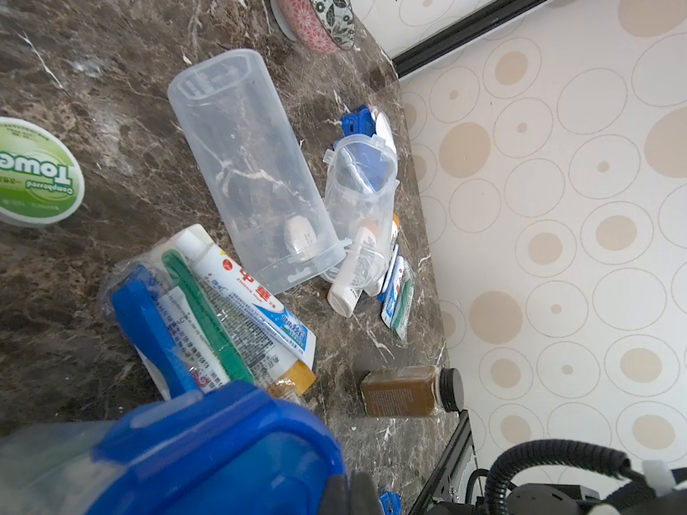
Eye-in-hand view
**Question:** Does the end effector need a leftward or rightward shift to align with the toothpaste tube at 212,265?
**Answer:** I'm going with left.

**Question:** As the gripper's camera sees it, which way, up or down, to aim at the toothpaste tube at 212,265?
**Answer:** It's up.

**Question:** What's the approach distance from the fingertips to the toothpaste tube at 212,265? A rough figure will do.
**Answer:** Estimated 12cm.

